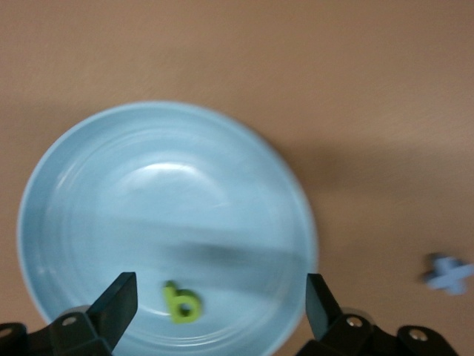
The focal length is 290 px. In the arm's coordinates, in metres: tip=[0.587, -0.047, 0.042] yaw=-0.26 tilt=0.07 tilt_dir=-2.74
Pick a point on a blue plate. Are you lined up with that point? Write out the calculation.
Blue plate: at (89, 193)
Spot straight below the gripper: (228, 258)
Gap right in the picture ≈ -0.099 m
Gap up in the picture ≈ 0.050 m
Picture right, in the arm's axes = (cos(yaw), sin(yaw)) = (cos(-0.26), sin(-0.26)) = (0.966, -0.257)
Picture up, in the arm's axes = (-sin(yaw), cos(yaw)) = (0.257, 0.966)
Move = gap right * picture right + gap up * picture up = -0.099 * (0.966, -0.257) + 0.050 * (0.257, 0.966) = (-0.083, 0.074) m
New position = tip + move = (0.587, -0.047) + (-0.083, 0.074) = (0.504, 0.027) m
Distance to move = sqrt((-0.083)^2 + 0.074^2) = 0.111 m
Lined up (within 0.02 m)? 0.111 >= 0.02, so no
